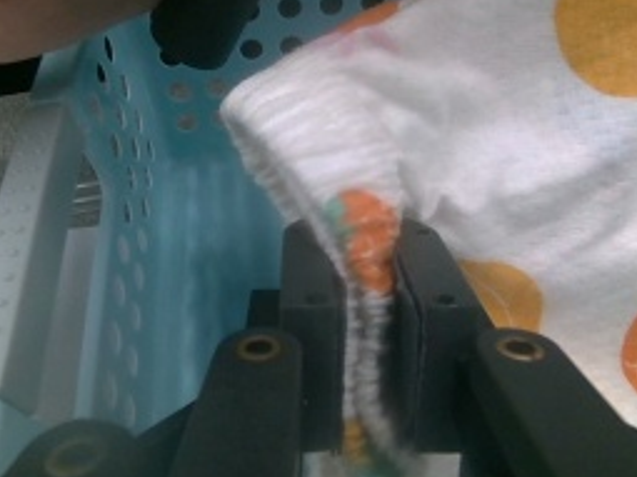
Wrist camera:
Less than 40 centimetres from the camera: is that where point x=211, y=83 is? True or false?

True.

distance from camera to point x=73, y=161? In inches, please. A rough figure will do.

Estimated at 5 inches.

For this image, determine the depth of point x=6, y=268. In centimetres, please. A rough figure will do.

About 11 centimetres.

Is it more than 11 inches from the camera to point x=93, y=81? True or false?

False.

